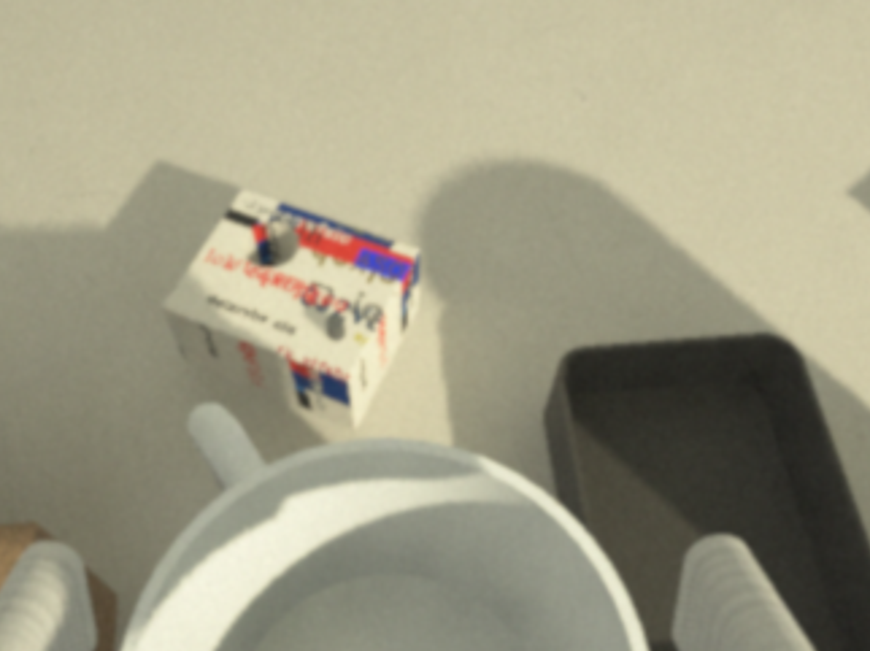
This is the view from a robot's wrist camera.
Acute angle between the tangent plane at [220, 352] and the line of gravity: 0 deg
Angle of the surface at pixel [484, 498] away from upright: 1 deg
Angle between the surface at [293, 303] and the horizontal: 0 deg
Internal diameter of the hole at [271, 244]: 2 centimeters
